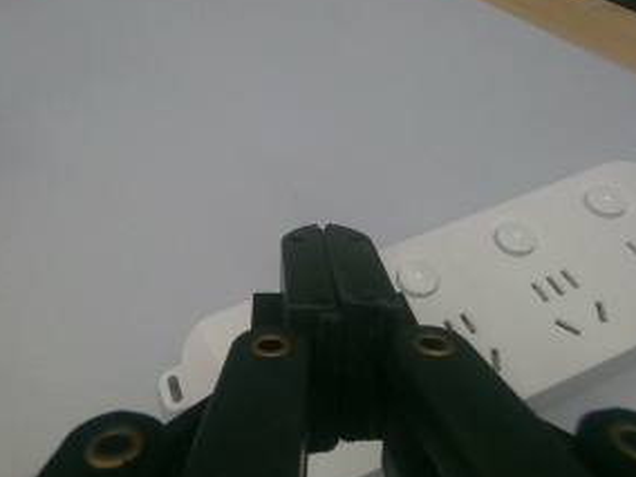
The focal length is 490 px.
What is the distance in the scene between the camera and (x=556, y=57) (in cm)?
31.2

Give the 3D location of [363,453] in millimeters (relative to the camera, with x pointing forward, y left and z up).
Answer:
(143, -13, -62)

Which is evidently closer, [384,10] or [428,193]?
[428,193]

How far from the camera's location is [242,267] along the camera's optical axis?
0.218 metres

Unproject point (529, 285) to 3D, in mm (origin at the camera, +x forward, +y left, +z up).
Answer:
(179, -74, -17)

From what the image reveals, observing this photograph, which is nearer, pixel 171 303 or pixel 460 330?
pixel 460 330

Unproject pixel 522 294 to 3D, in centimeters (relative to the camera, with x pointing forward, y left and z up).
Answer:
(17.7, -7.1, -1.9)

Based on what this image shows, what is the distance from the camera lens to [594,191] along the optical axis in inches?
8.05

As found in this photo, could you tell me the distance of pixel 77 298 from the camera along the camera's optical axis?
0.676 ft

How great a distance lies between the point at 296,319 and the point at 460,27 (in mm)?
312

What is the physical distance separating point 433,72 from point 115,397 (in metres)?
0.251

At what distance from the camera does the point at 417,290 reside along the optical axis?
0.572 ft

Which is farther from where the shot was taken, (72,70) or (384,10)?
(384,10)

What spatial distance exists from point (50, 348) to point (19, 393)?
2.0 centimetres

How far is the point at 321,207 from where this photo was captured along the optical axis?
240 mm

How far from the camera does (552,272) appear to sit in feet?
0.601

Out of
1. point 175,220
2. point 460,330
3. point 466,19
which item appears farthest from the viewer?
point 466,19

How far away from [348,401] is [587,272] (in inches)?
5.53

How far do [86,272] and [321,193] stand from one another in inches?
4.65

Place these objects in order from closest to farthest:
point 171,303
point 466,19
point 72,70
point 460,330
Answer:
point 460,330 → point 171,303 → point 72,70 → point 466,19

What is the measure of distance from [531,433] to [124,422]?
47 mm

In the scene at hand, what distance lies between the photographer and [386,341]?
77mm

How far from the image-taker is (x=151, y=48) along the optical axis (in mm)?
321
